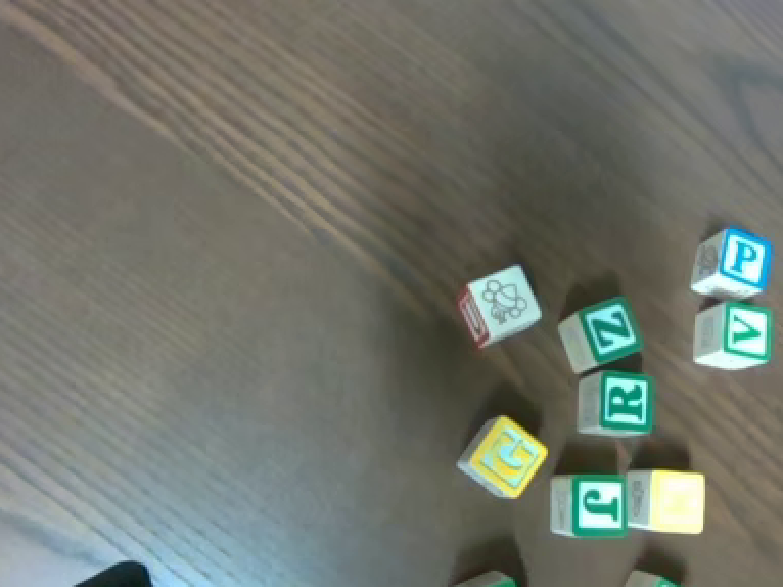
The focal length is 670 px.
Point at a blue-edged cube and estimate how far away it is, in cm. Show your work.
Position in the image: (734, 256)
Edges: (696, 257), (769, 269)
Apparent size = √((769 - 696)² + (269 - 257)²) = 74 px
Real size ≈ 4.0 cm
Depth = focal length · real size / apparent size = 670 · 4.0 / 74 = 36.2 cm
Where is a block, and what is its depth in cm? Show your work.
Position in the image: (501, 459)
Edges: (474, 436), (530, 478)
Apparent size = √((530 - 474)² + (478 - 436)²) = 70 px
Real size ≈ 3.4 cm
Depth = focal length · real size / apparent size = 670 · 3.4 / 70 = 32.5 cm
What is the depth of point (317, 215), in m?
0.35
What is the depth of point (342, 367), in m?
0.34
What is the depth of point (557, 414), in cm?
36.4
